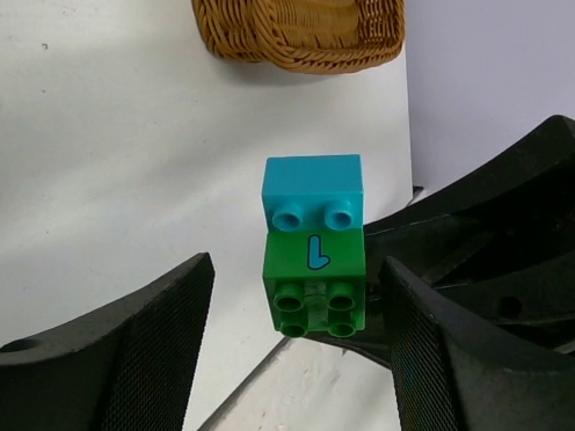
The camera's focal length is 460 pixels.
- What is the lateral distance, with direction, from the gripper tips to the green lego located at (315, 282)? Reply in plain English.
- Roughly 0.7 centimetres to the right.
